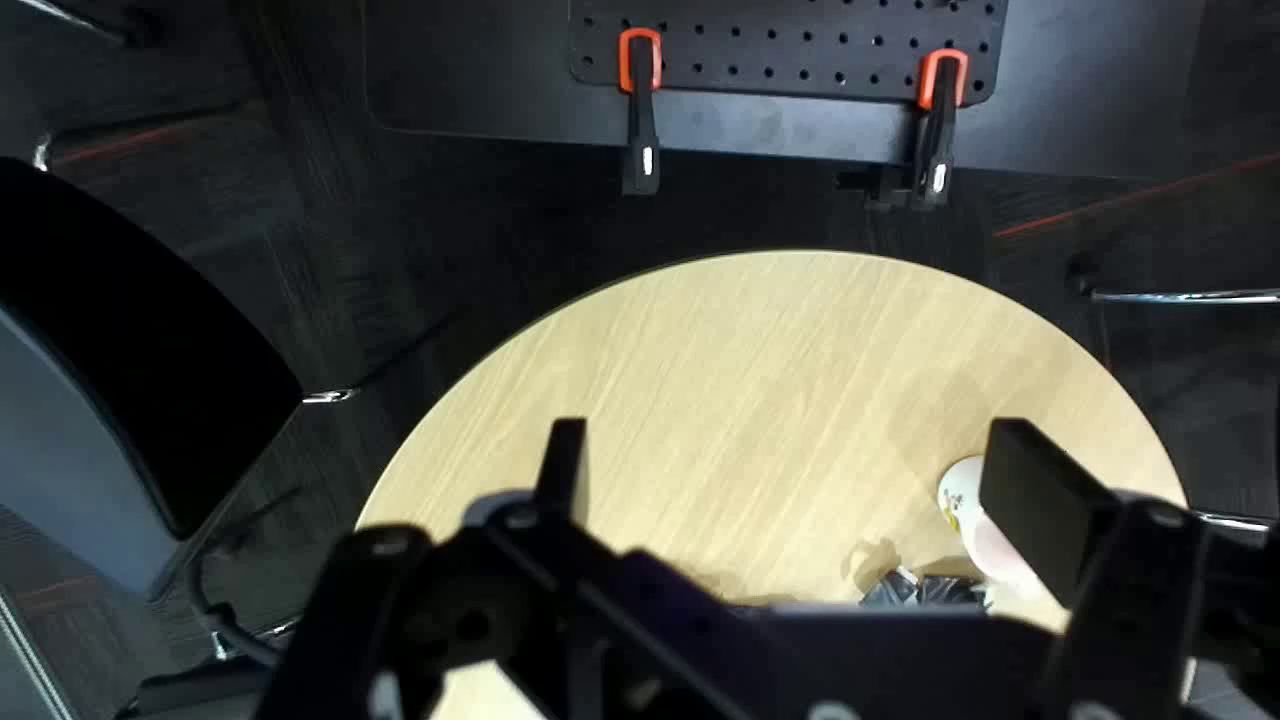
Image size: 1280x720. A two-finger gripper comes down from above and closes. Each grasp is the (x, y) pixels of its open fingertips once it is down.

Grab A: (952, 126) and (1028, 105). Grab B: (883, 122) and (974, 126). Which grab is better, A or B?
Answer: B

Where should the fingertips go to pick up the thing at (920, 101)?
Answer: [[897, 132], [959, 125]]

